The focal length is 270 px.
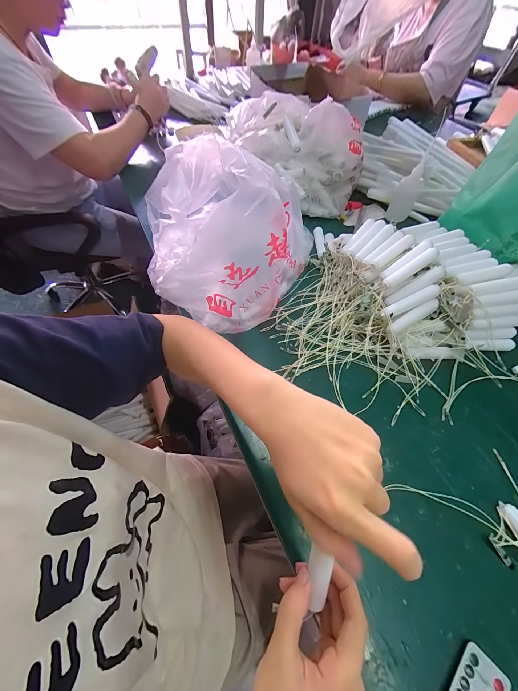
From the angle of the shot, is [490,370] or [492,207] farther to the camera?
[492,207]

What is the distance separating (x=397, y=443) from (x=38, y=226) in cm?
115.6

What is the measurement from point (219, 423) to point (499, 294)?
2.957 feet

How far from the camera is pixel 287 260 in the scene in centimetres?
47.2

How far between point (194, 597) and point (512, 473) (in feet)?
1.549

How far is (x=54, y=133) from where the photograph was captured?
618mm

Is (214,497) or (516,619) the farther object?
(214,497)

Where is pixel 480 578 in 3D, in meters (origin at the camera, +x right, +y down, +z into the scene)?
(0.228, 0.240, 0.283)

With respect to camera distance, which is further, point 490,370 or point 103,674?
point 490,370

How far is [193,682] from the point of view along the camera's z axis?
38.3cm

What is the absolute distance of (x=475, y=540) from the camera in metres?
0.300

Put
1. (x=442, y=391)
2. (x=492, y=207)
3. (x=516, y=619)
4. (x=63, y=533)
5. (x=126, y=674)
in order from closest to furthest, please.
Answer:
(x=63, y=533) → (x=126, y=674) → (x=516, y=619) → (x=442, y=391) → (x=492, y=207)

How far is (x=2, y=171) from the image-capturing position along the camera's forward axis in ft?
2.538

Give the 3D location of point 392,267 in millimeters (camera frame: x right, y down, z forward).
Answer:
(210, -121, 430)

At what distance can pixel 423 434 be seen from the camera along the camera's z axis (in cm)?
36.5

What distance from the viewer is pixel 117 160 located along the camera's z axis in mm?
688

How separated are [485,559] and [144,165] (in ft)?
3.558

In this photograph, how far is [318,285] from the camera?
500 mm

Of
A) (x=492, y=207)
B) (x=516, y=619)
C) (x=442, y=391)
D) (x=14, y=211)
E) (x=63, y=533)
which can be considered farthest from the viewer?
(x=14, y=211)

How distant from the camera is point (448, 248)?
0.457 m

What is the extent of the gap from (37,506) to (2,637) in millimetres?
65

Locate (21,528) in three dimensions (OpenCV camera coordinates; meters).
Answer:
(-0.153, 0.118, 0.177)

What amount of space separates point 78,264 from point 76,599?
3.665 feet
